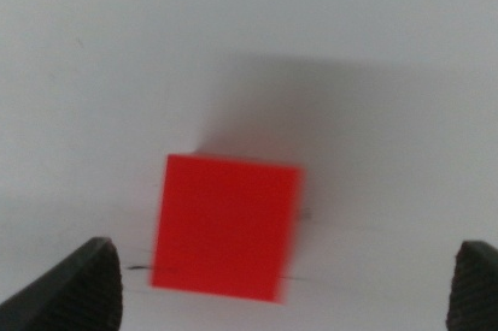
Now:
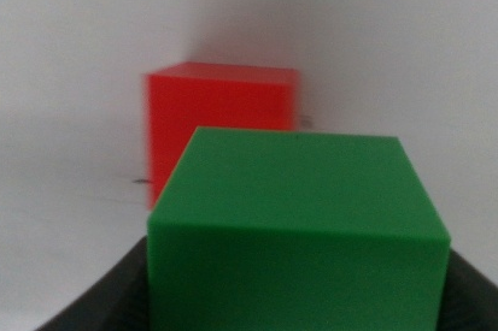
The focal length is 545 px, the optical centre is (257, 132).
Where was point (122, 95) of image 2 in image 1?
[130, 182]
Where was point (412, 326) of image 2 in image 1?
moved
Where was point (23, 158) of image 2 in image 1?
[20, 241]
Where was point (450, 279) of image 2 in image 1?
on the gripper
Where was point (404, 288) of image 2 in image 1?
moved
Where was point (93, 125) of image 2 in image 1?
[97, 211]
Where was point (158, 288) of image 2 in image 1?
on the gripper
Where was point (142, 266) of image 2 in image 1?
on the gripper
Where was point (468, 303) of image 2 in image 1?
on the gripper
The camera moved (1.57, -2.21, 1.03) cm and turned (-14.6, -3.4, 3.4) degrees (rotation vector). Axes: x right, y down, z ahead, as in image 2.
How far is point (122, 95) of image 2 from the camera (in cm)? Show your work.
Match in image 1: (130, 182)
Lens distortion: small
With the camera's turn undone = (130, 182) rotated by (14.6, 3.4, -3.4) degrees = (162, 49)
Parallax in y = 49 − 95 = -46 px
Pixels from centre = 49 − 132 = -83 px
Depth = (focal length × move down − pixels from centre × move ahead) / parallax = (545 × (-2.21) − (-83) × 1.03) / (-46) = (-1204.45 − (-85.49)) / (-46) = -1118.96 / (-46) = 24.3 cm
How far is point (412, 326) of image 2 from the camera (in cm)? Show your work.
Match in image 1: it moved, so can't triangulate
Estimated depth ≈ 10.0 cm
